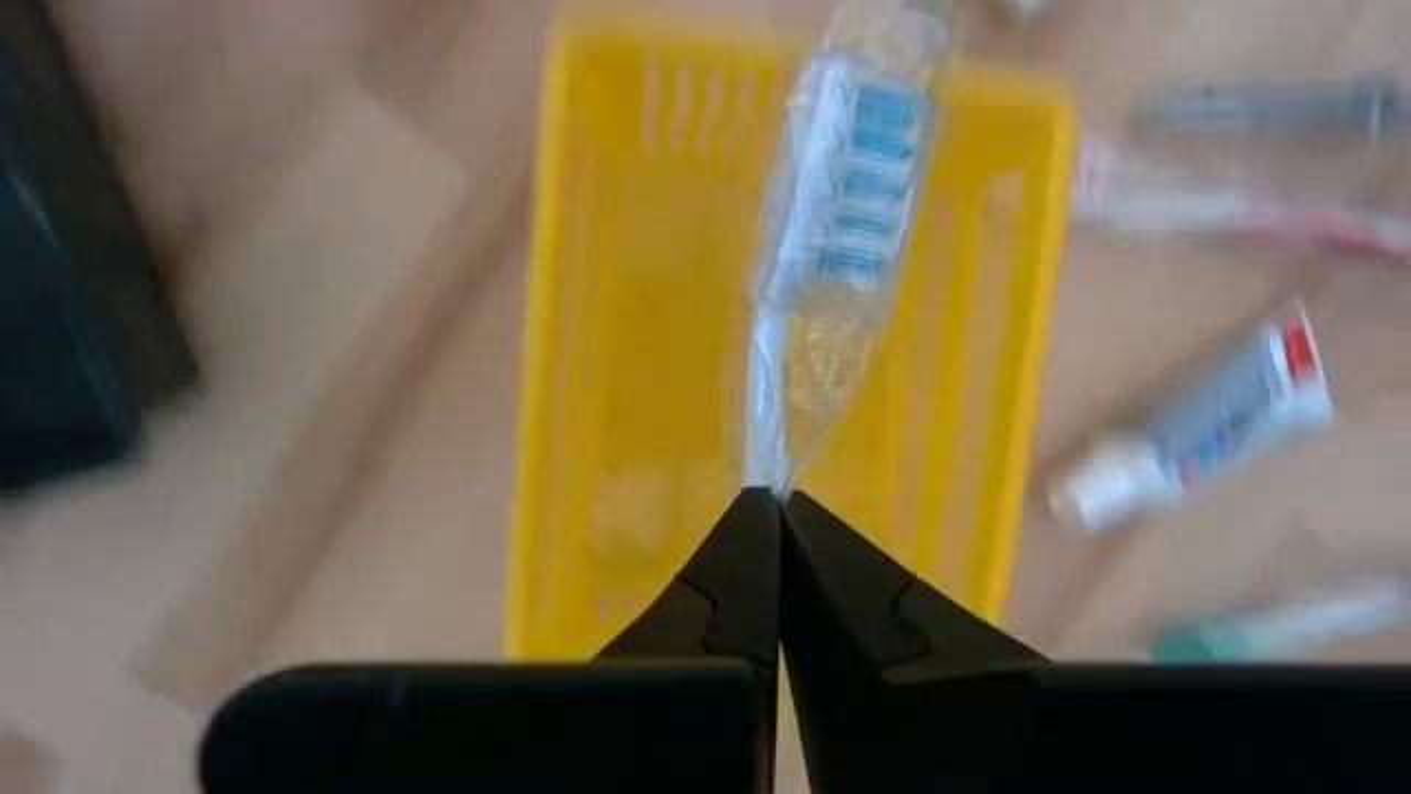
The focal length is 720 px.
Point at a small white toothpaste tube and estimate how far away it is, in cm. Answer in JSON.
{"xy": [1262, 400], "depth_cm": 23.0}
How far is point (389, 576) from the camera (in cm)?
20.4
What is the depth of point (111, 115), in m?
0.18
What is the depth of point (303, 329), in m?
0.19
